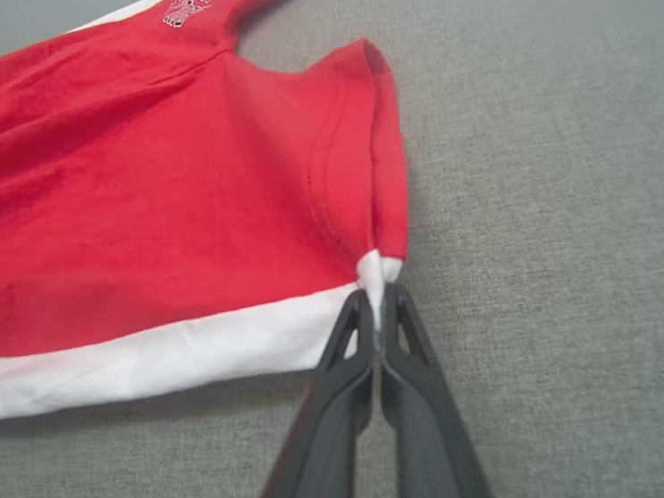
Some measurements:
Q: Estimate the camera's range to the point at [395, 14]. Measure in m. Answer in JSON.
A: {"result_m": 0.230}
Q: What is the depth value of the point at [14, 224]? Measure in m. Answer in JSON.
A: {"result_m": 0.215}
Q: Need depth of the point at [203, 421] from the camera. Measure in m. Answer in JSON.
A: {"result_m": 0.142}
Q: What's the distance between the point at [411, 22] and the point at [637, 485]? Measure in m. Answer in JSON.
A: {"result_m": 0.213}
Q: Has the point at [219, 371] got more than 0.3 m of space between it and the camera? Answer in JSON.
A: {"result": false}
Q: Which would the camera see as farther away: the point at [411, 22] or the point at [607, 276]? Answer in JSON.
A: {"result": "point at [411, 22]"}
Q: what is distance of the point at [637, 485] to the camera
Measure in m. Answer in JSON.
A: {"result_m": 0.093}
